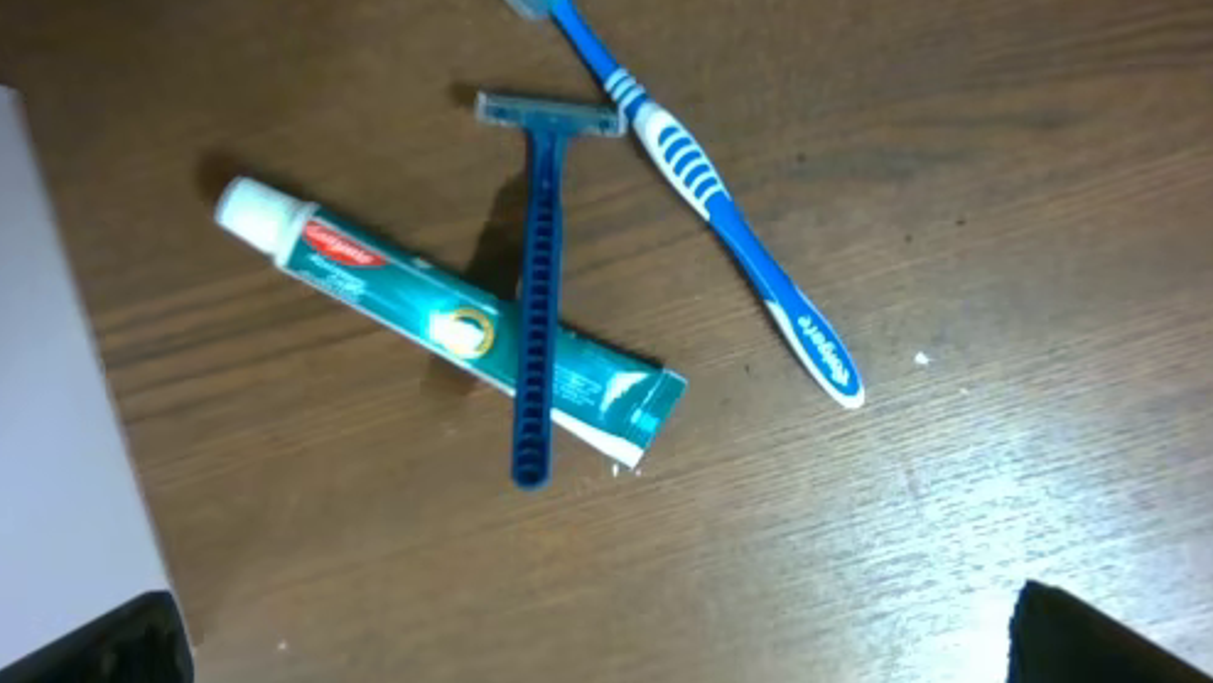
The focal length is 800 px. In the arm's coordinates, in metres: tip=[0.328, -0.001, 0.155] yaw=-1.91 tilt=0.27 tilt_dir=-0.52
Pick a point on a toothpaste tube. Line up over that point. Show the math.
Toothpaste tube: at (617, 394)
Where the gripper would land: (548, 394)
Error right in the picture ≈ 0.022 m
Error up in the picture ≈ -0.004 m
Picture right, in the arm's axes = (cos(yaw), sin(yaw)) = (cos(-1.91), sin(-1.91)) = (-0.333, -0.943)
Picture up, in the arm's axes = (-sin(yaw), cos(yaw)) = (0.943, -0.333)
Move = error right × picture right + error up × picture up = 0.022 × (-0.333, -0.943) + (-0.004) × (0.943, -0.333) = (-0.011, -0.019) m
Target = tip + move = (0.328, -0.001) + (-0.011, -0.019) = (0.317, -0.020) m
Distance to move = √((-0.011)² + (-0.019)²) = 0.022 m
Lined up already (within 0.02 m)? 0.022 ≥ 0.02, so no
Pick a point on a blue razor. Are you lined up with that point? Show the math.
Blue razor: at (553, 124)
Where the gripper would land: (548, 394)
Error right in the picture ≈ 0.002 m
Error up in the picture ≈ 0.077 m
Picture right, in the arm's axes = (cos(yaw), sin(yaw)) = (cos(-1.91), sin(-1.91)) = (-0.333, -0.943)
Picture up, in the arm's axes = (-sin(yaw), cos(yaw)) = (0.943, -0.333)
Move = error right × picture right + error up × picture up = 0.002 × (-0.333, -0.943) + 0.077 × (0.943, -0.333) = (0.072, -0.028) m
Target = tip + move = (0.328, -0.001) + (0.072, -0.028) = (0.400, -0.029) m
Distance to move = √(0.072² + (-0.028)²) = 0.077 m
Lined up (within 0.02 m)? 0.077 ≥ 0.02, so no
